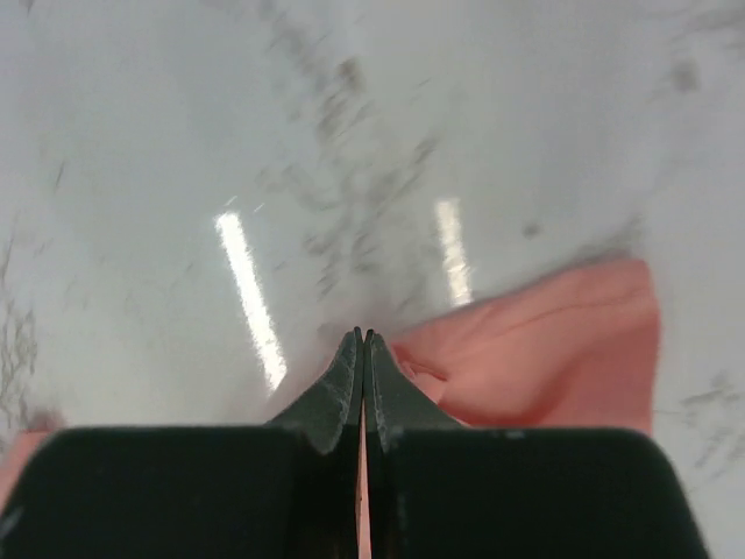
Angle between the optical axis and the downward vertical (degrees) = 16
